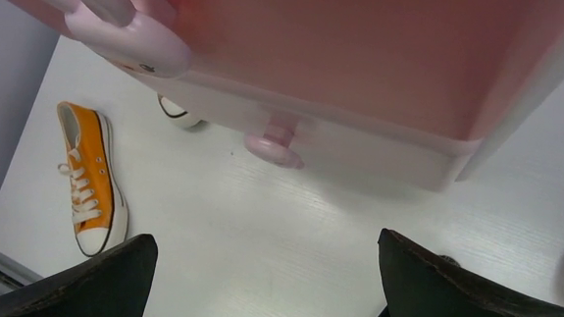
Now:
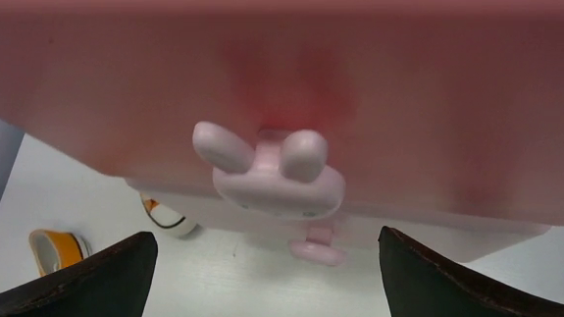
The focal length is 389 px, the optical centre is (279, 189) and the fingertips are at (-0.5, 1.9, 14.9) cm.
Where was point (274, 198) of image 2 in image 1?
[102, 42]
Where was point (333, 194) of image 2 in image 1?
[166, 54]
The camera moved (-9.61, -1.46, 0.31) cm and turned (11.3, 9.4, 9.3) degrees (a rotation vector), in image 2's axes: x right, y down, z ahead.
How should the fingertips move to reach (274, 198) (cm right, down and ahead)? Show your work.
Same point in image 1: (102, 42)
Lens distortion: small
With the camera's turn undone = (102, 42) rotated by (-11.3, -9.4, -9.3) degrees = (12, 151)
Disparity in x = 12 - 274 = -262 px
Pixels from centre = 12 - 279 = -267 px
Depth = (focal length * move right - pixels from centre * move ahead) / disparity = (389 * (-9.61) - (-267) * 0.31) / (-262) = (-3738.29 - (-82.77)) / (-262) = -3655.52 / (-262) = 14.0 cm
Right of the camera = (x - centre x) * depth / focal length = (274 - 279) * 14.0 / 389 = -0.2 cm
Down from the camera = (y - centre y) * depth / focal length = (198 - 189) * 14.0 / 389 = 0.3 cm
From the fingertips = (right, down, depth) - fingertips = (-0.2, 0.3, 14.0) - (-0.5, 1.9, 14.9) = (0.3, -1.6, -0.9) cm
Would the fingertips close on that exact spot? maybe
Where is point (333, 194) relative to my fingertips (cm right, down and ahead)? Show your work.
Same point in image 1: (166, 54)
Lens distortion: small
With the camera's turn undone = (166, 54) rotated by (-11.3, -9.4, -9.3) degrees = (84, 155)
Disparity in x = 84 - 333 = -249 px
Pixels from centre = 84 - 279 = -195 px
Depth = (focal length * move right - pixels from centre * move ahead) / disparity = (389 * (-9.61) - (-195) * 0.31) / (-249) = (-3738.29 - (-60.45)) / (-249) = -3677.84 / (-249) = 14.8 cm
Right of the camera = (x - centre x) * depth / focal length = (333 - 279) * 14.8 / 389 = 2.1 cm
Down from the camera = (y - centre y) * depth / focal length = (194 - 189) * 14.8 / 389 = 0.2 cm
From the fingertips = (right, down, depth) - fingertips = (2.1, 0.2, 14.8) - (-0.5, 1.9, 14.9) = (2.6, -1.7, -0.1) cm
Would the fingertips close on that exact spot? maybe
